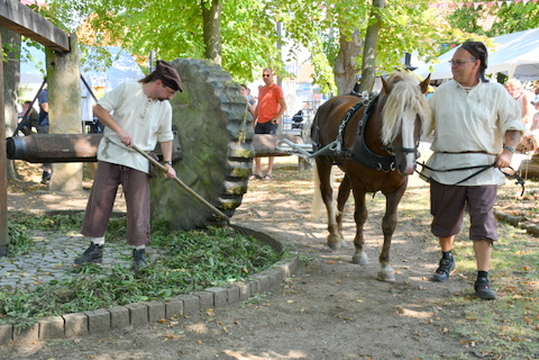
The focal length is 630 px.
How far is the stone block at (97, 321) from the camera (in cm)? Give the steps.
Edges: (87, 322), (110, 318)
Real span ≈ 15.3 cm
Span in pixels = √((110 − 87)² + (322 − 318)²) = 23 px
Depth = focal length × real span / span in pixels = 630 × 15.3 / 23 = 419.1 cm
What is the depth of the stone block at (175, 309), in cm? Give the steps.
Edges: (173, 297), (173, 316)
Real span ≈ 13.7 cm
Span in pixels = 316 − 297 = 19 px
Depth = focal length × real span / span in pixels = 630 × 13.7 / 19 = 454.3 cm
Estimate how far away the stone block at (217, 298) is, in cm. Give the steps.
Edges: (205, 290), (226, 290)
Real span ≈ 16.5 cm
Span in pixels = 226 − 205 = 21 px
Depth = focal length × real span / span in pixels = 630 × 16.5 / 21 = 495.0 cm
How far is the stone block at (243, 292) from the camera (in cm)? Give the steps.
Edges: (241, 282), (245, 299)
Real span ≈ 14.2 cm
Span in pixels = √((245 − 241)² + (299 − 282)²) = 17 px
Depth = focal length × real span / span in pixels = 630 × 14.2 / 17 = 526.2 cm
